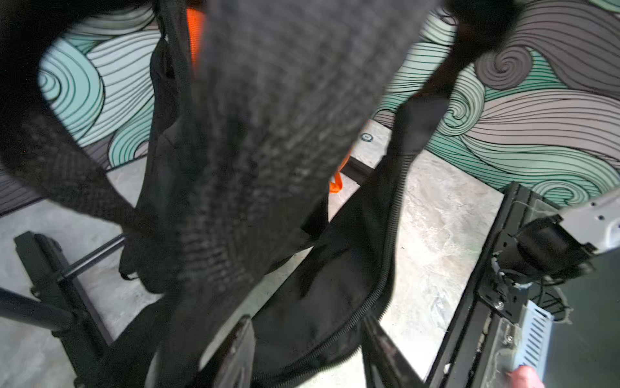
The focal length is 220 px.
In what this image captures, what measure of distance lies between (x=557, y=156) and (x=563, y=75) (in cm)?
18.0

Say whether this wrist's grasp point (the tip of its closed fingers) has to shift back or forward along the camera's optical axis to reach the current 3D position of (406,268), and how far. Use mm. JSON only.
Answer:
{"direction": "forward", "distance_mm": 336}

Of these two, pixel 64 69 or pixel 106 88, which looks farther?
pixel 106 88

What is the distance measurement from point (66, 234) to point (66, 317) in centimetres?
19.9

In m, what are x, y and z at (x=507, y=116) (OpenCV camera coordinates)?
(0.528, -0.199, 0.567)

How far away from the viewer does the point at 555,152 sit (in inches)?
21.16

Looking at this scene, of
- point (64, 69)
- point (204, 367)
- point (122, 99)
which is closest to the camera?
point (204, 367)

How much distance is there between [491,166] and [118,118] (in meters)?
1.00

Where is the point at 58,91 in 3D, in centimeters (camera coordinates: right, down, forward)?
(-46.6, -19.0, 40.9)

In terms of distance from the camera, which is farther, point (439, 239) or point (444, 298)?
point (439, 239)

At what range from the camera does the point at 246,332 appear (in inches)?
3.14

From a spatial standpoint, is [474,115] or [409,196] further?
[474,115]

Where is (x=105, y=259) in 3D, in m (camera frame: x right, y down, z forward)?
(-0.354, 0.101, 0.382)

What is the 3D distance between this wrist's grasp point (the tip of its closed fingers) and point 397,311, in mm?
356

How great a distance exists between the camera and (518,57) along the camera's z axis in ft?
1.65

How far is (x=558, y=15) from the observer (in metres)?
0.44

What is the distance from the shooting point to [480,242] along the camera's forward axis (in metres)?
0.49

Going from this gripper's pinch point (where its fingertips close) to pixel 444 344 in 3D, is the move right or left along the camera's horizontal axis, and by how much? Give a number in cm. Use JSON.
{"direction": "right", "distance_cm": 23.0}

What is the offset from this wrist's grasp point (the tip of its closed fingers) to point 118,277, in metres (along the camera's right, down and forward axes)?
(-0.319, 0.076, 0.273)

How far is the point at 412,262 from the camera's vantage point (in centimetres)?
44.2

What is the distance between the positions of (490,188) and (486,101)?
22.1cm

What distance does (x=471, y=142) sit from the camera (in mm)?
650

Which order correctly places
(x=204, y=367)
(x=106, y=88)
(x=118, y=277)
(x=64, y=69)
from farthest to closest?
(x=106, y=88)
(x=64, y=69)
(x=118, y=277)
(x=204, y=367)

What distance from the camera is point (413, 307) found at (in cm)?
38.9

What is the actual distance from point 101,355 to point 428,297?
0.51 m

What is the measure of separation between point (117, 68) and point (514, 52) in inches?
34.71

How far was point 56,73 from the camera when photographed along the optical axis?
39.6cm
